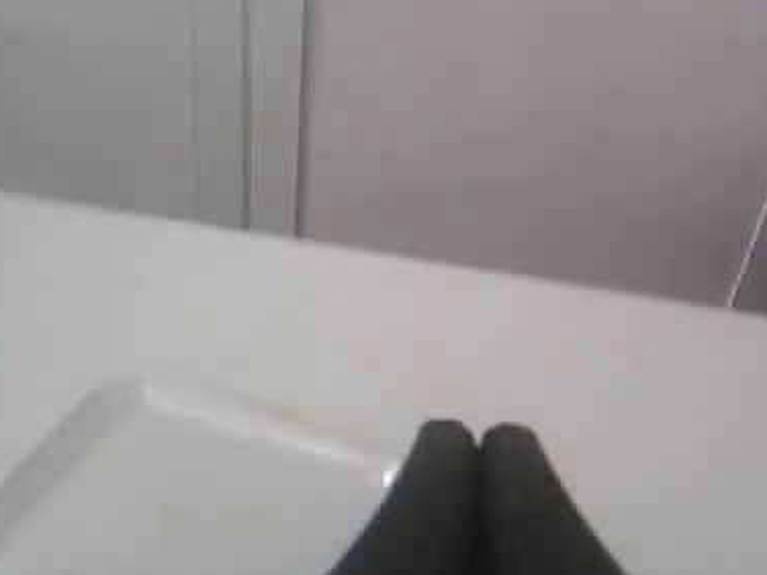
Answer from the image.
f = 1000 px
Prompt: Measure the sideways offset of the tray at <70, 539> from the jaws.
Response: I'd say 7.5 inches left.

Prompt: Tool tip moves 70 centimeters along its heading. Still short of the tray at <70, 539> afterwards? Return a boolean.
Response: False

